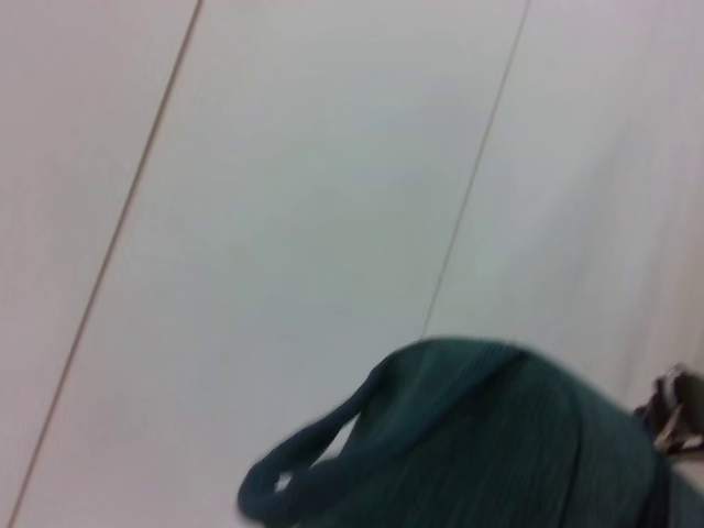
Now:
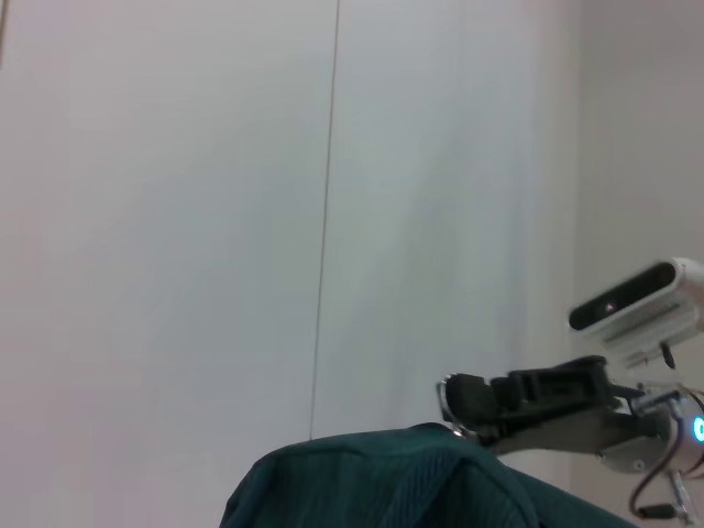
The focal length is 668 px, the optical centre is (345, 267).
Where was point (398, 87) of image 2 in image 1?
[577, 71]
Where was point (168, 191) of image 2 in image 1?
[335, 116]
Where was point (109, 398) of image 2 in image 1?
[241, 293]
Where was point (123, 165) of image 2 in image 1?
[302, 80]
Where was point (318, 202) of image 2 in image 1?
[469, 166]
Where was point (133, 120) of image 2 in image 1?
[321, 39]
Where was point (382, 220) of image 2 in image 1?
[527, 202]
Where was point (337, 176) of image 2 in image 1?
[494, 145]
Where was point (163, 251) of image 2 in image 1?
[317, 171]
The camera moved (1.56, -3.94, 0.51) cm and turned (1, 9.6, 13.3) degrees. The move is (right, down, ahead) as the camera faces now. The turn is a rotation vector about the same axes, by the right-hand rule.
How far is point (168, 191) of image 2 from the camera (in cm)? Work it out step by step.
Same point in image 1: (335, 116)
Lens distortion: small
Without the rotation = (335, 116) rotated by (-1, -9.6, -13.3) degrees = (189, 145)
Shift in y = 145 - 191 = -46 px
Pixels from centre = 145 - 267 = -122 px
Depth = (focal length * move down - pixels from centre * move ahead) / shift = (668 * (-3.94) - (-122) * 0.51) / (-46) = (-2631.92 - (-62.22)) / (-46) = -2569.7 / (-46) = 55.9 cm
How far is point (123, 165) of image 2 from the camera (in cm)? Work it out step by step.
Same point in image 1: (302, 80)
Lens distortion: small
Without the rotation = (302, 80) rotated by (-1, -9.6, -13.3) degrees = (147, 115)
Shift in y = 115 - 165 = -50 px
Pixels from centre = 115 - 267 = -152 px
Depth = (focal length * move down - pixels from centre * move ahead) / shift = (668 * (-3.94) - (-152) * 0.51) / (-50) = (-2631.92 - (-77.52)) / (-50) = -2554.4 / (-50) = 51.1 cm
